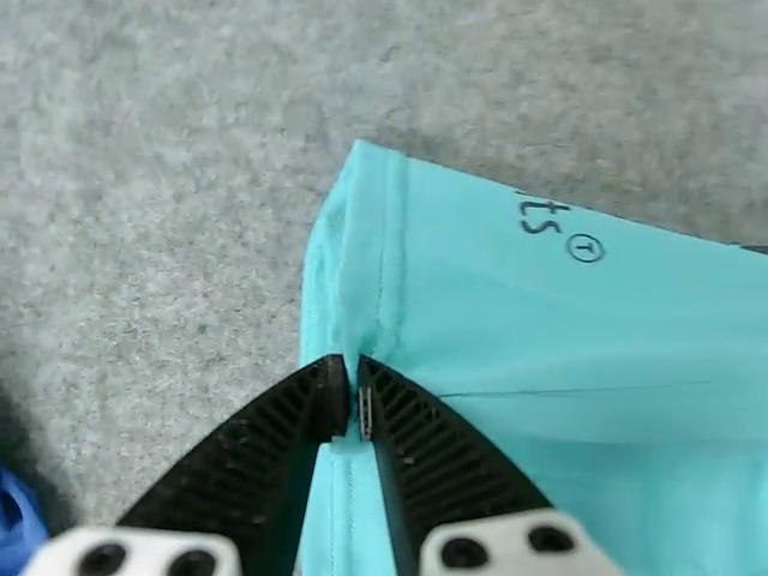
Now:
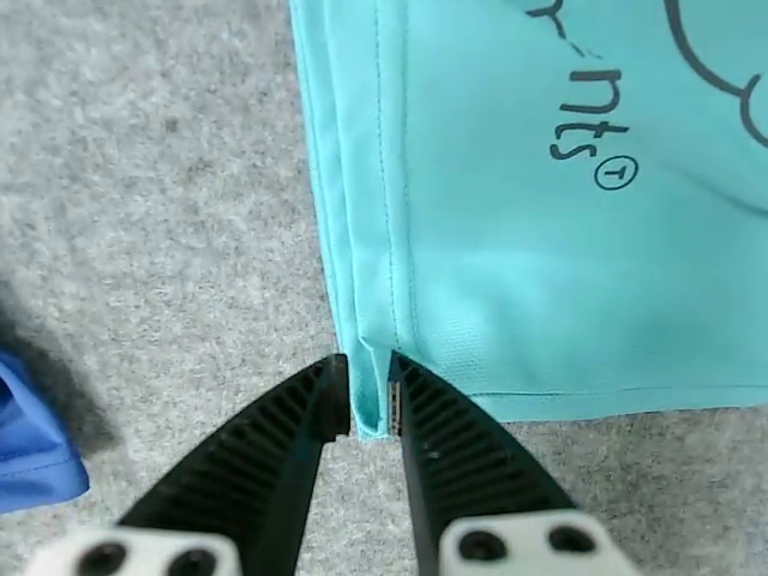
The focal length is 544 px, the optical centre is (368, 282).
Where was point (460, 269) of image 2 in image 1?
hidden
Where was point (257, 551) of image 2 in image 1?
on the gripper
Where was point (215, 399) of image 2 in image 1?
hidden
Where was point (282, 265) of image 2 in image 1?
hidden
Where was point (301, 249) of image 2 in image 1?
hidden
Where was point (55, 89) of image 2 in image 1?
[137, 296]
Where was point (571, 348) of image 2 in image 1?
hidden
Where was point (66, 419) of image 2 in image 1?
hidden
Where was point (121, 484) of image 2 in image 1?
out of view
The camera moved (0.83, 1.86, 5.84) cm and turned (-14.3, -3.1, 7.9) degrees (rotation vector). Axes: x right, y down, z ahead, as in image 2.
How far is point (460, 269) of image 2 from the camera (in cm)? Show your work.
Match in image 1: hidden, so can't triangulate
Depth by eye ≈ 16.1 cm
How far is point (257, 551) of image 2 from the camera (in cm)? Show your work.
Match in image 1: it moves with the camera, so can't triangulate
Depth by eye ≈ 7.6 cm
